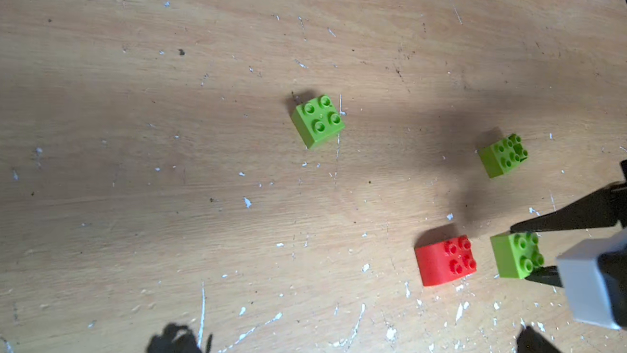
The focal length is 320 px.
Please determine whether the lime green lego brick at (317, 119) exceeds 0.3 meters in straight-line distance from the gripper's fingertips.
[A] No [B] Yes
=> [A] No
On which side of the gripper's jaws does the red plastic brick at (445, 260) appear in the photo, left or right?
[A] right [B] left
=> [A] right
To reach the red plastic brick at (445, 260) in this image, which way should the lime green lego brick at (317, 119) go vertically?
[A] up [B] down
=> [B] down
